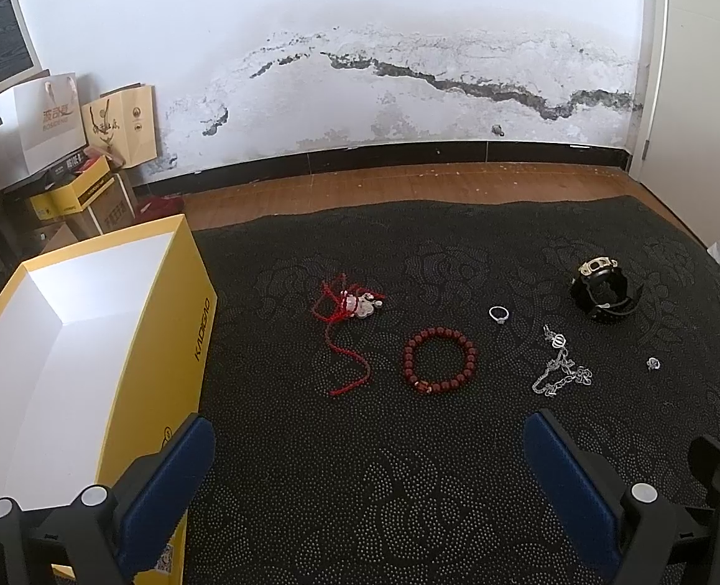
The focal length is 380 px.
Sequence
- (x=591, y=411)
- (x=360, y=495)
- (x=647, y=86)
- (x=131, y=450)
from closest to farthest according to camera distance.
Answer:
(x=131, y=450)
(x=360, y=495)
(x=591, y=411)
(x=647, y=86)

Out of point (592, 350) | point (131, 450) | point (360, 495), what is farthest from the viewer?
point (592, 350)

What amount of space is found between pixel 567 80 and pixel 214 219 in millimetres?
1648

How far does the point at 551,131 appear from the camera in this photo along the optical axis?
1.494 metres

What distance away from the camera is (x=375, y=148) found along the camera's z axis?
1.561m

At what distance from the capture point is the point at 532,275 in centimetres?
38.2

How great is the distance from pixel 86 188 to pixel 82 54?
73.1 cm

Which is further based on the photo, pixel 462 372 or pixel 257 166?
pixel 257 166

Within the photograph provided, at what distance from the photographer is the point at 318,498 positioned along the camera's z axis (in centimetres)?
23.3

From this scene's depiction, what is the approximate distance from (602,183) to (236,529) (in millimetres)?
1848

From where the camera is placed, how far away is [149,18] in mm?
1072

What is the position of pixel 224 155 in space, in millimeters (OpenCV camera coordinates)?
(-601, -614, 1547)

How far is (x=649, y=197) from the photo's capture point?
1.364 m

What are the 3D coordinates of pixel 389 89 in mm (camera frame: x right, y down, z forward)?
(118, -830, 1401)

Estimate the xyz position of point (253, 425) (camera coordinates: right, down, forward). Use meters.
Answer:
(-0.084, 0.104, 0.279)

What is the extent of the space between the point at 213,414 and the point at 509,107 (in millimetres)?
1656

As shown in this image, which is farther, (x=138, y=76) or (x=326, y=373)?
(x=138, y=76)

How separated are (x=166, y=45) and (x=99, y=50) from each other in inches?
13.59

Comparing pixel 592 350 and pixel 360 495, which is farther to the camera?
pixel 592 350

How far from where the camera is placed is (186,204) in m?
1.574

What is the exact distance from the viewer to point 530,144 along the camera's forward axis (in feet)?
5.040

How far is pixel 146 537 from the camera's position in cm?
6.2

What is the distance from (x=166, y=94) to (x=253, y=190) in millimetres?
600
